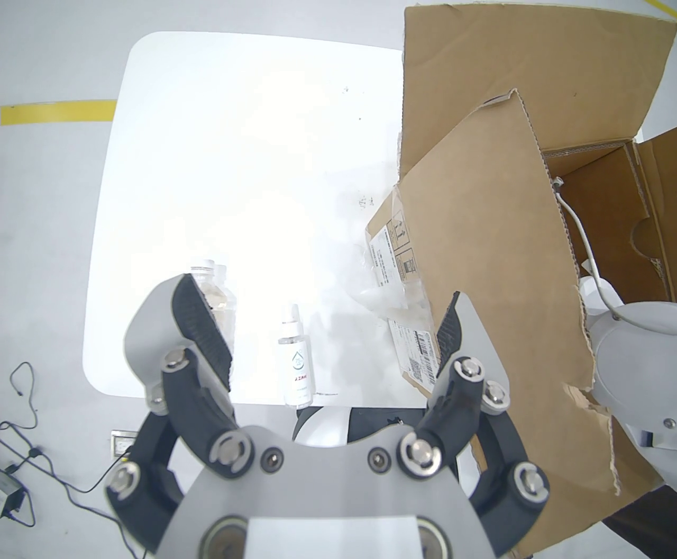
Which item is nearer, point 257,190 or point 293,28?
point 257,190

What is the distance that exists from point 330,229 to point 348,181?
0.083 m

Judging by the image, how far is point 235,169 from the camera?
386 mm

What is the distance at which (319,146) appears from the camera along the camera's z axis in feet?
1.304

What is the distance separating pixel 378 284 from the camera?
377 mm

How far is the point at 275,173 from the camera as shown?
390 millimetres

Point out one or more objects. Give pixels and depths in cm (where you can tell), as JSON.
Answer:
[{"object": "box", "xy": [476, 237]}, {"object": "clear plastic bag", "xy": [385, 296]}, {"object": "white spray bottle", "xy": [296, 366], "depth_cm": 33.6}]

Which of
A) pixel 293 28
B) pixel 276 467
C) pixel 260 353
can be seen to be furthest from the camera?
pixel 293 28

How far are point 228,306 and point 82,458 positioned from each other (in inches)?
42.65

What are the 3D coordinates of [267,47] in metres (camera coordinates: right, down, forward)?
(-0.102, -0.394, 0.403)

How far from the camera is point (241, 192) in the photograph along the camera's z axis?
0.384 metres

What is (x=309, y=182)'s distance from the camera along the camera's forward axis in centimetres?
39.3

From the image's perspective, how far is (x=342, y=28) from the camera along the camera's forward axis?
1.132m

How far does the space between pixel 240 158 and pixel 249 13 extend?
52.41 inches

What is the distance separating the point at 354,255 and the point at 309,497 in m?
0.352

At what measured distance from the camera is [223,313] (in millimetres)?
362

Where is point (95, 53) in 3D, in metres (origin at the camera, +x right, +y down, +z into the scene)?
(-1.072, -1.048, 1.015)

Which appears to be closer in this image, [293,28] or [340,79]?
[340,79]
